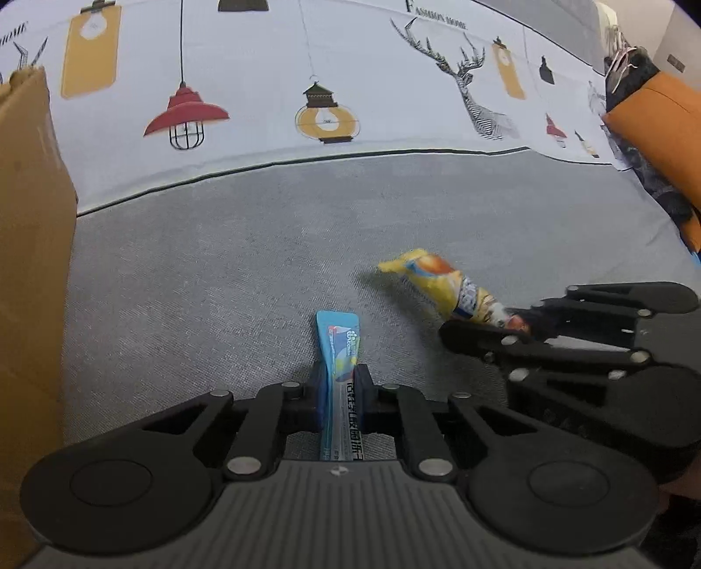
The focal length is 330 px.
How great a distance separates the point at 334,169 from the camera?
0.274 meters

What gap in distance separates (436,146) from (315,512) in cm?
36.7

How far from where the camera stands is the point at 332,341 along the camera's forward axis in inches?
6.56

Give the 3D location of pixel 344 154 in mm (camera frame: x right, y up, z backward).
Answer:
(2, 129, -287)

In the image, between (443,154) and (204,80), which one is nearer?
(204,80)

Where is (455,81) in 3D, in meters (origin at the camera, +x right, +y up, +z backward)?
(0.157, 0.293, -0.364)

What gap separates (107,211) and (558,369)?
12.26 inches

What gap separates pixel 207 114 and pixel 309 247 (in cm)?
16.5

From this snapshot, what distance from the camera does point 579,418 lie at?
0.093 metres

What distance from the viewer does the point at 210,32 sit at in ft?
0.754

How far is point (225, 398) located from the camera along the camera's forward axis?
3.52 inches

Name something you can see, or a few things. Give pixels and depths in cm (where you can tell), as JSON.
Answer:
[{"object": "grey fabric sofa seat", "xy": [219, 263], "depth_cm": 19.9}, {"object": "brown cardboard box", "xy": [31, 263]}, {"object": "long blue plastic snack stick", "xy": [338, 350], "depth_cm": 16.1}]

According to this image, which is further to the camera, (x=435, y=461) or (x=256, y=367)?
(x=256, y=367)

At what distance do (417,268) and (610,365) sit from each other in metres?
0.121

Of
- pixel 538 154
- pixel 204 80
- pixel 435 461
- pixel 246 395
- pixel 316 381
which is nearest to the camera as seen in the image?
pixel 435 461

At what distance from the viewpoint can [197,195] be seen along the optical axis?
0.752ft

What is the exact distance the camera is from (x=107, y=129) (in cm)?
20.7

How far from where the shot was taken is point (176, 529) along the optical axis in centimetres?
3.8
